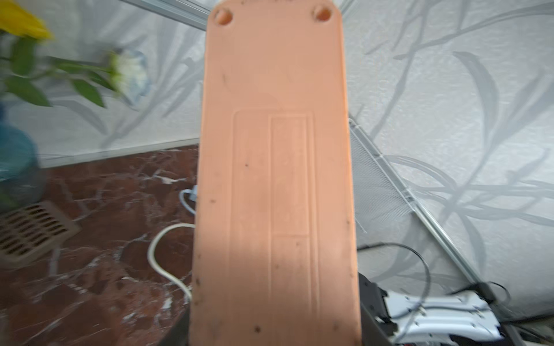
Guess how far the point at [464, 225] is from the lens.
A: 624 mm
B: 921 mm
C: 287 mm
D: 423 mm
A
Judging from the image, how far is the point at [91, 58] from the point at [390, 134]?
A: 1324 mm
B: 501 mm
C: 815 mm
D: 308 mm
C
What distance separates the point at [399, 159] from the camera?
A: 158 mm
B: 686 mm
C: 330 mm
B
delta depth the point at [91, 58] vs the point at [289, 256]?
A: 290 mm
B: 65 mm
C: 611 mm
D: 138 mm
A
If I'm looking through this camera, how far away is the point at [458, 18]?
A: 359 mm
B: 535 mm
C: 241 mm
B
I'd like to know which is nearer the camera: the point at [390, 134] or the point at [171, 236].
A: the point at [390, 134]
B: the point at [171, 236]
B
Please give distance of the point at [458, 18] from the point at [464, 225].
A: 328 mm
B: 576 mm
B
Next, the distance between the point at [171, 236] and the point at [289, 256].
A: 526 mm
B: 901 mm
A
